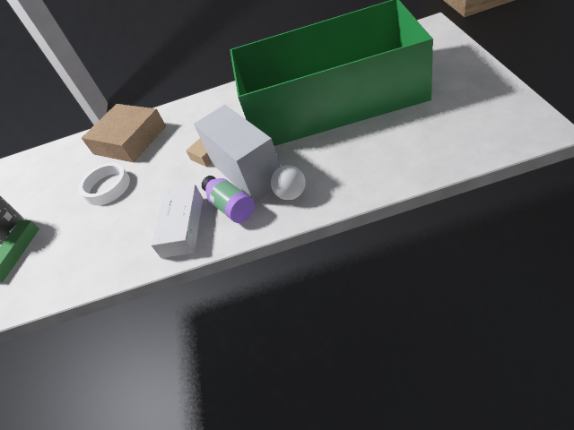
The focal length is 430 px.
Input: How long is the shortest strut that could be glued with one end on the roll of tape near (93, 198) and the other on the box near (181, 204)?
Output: 12.2 cm.
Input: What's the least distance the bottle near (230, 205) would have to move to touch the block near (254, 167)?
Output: 0.6 cm.
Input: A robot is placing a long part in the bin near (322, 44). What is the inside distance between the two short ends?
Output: 33.2 cm.
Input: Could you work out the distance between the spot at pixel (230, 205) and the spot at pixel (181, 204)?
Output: 9.5 cm.
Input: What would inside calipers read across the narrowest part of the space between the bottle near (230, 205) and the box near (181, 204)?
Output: 0.7 cm.
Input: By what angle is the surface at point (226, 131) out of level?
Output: 0°.
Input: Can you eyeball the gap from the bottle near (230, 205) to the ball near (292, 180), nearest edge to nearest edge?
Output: 3.5 cm.
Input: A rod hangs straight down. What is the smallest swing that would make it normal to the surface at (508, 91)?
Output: 0°.
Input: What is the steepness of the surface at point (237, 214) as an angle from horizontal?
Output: 90°.
